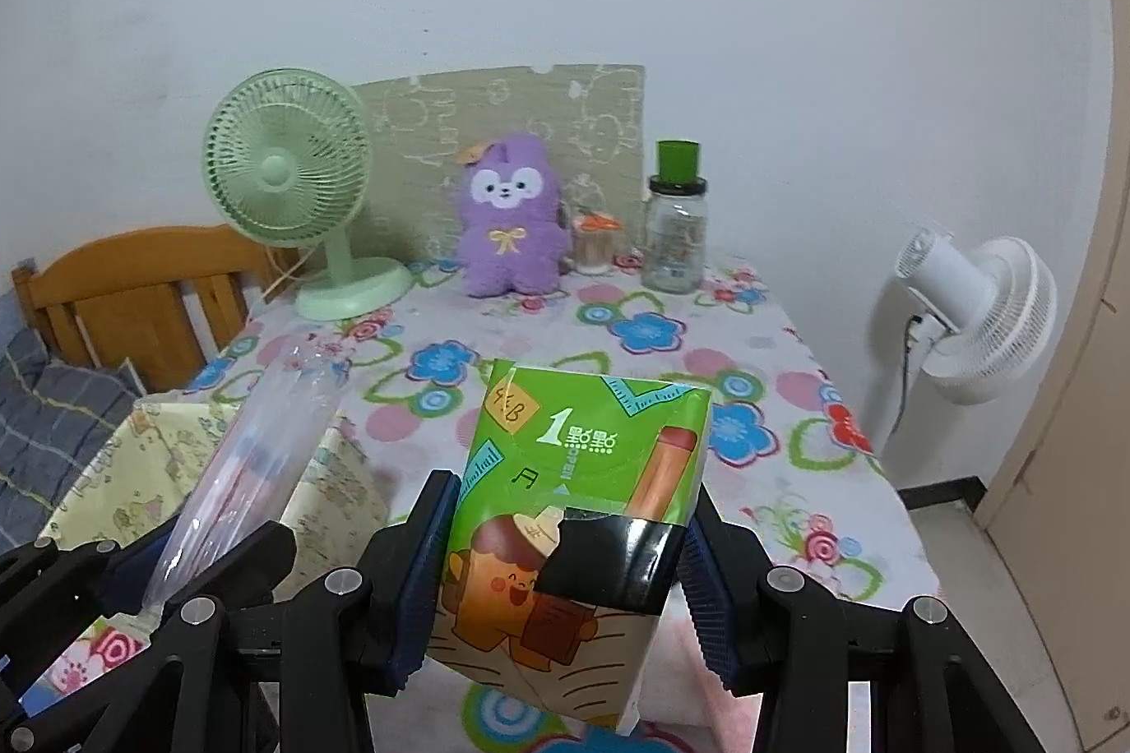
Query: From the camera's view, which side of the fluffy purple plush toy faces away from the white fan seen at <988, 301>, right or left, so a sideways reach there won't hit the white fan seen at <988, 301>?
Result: Left.
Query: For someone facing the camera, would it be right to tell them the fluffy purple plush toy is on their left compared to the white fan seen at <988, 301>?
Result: No.
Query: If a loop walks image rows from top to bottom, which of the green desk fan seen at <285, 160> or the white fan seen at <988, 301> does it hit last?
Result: The white fan.
